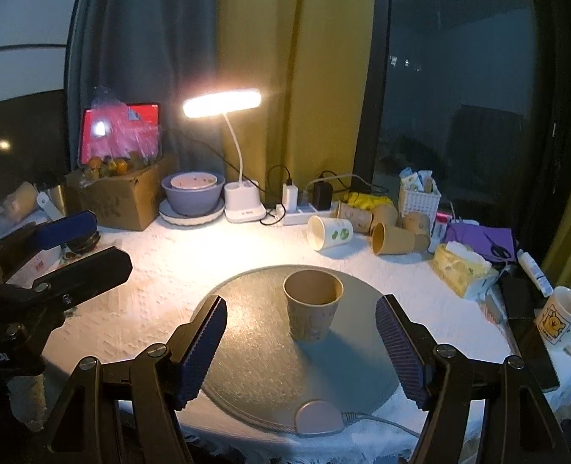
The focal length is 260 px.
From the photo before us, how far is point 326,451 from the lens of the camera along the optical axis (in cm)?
20.1

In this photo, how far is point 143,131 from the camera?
1.896 ft

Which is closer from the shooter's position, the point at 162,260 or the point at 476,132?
the point at 162,260

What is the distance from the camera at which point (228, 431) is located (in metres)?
0.214

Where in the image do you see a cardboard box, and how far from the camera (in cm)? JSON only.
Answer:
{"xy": [122, 197], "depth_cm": 51.2}

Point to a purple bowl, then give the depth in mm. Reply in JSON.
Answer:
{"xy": [193, 197], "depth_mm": 588}

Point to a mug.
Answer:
(564, 318)

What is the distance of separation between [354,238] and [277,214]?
0.207m

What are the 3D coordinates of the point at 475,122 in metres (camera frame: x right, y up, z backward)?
(0.685, 0.400, -0.702)

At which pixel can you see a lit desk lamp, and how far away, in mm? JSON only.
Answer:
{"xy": [222, 102], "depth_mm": 449}

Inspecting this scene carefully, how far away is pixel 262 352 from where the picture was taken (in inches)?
12.23

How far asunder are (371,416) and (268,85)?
64.5cm

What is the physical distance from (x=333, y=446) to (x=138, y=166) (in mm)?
669

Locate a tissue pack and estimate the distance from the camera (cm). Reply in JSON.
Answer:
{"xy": [461, 267], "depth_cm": 40.2}

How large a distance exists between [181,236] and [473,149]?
3.310 feet

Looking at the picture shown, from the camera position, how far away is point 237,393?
0.836 ft

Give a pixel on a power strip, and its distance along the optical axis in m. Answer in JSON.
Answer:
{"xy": [300, 216], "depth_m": 0.641}

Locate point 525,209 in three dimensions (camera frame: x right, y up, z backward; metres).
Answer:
(1.071, 0.099, -0.793)

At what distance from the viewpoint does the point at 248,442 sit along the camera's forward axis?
0.207m

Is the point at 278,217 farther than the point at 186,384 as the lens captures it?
Yes

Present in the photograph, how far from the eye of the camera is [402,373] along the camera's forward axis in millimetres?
78

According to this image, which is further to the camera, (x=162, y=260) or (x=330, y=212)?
(x=330, y=212)

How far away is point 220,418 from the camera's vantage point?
22.7 centimetres
